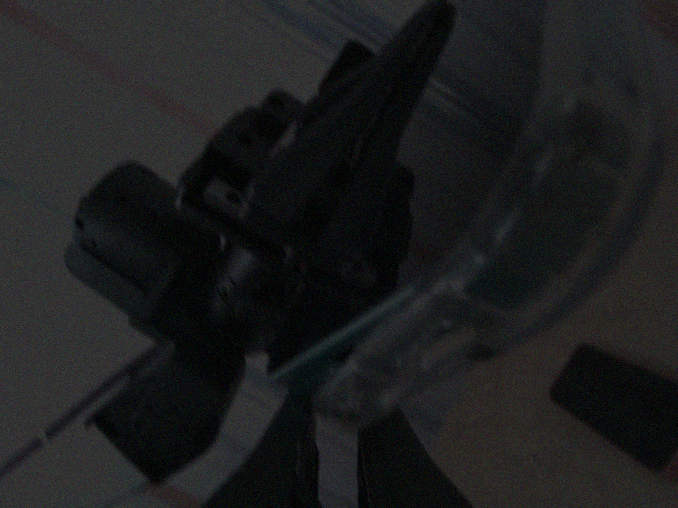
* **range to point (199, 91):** 64.9 centimeters
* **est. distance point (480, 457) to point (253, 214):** 49.1 centimeters
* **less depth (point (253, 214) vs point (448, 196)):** point (253, 214)
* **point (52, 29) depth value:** 62.5 centimeters
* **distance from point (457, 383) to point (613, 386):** 33.2 centimeters
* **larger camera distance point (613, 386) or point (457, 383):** point (457, 383)
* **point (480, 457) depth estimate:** 50.7 centimeters
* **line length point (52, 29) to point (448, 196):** 66.2 centimeters
